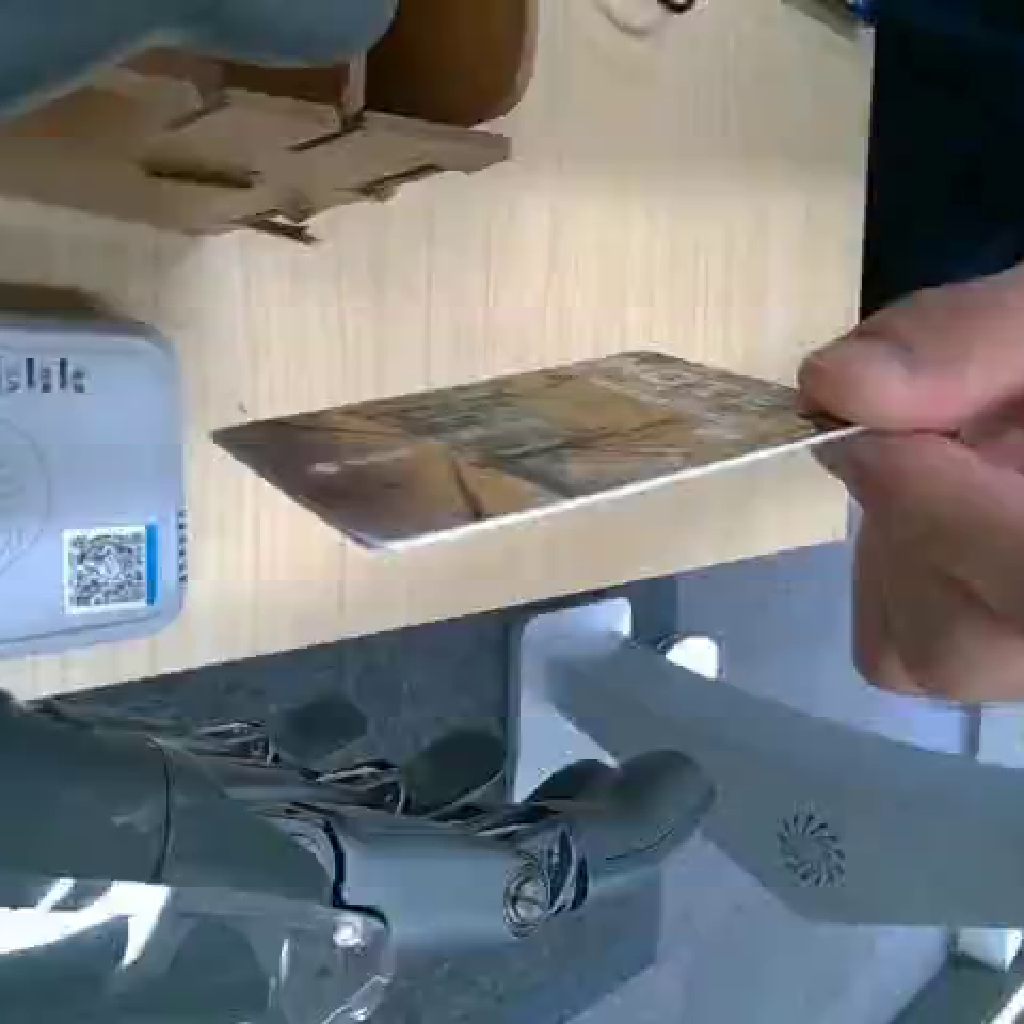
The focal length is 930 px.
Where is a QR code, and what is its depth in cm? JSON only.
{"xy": [109, 585], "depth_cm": 24.3}
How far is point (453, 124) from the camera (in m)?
0.189
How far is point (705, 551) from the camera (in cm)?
48.6
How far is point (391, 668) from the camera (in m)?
1.329
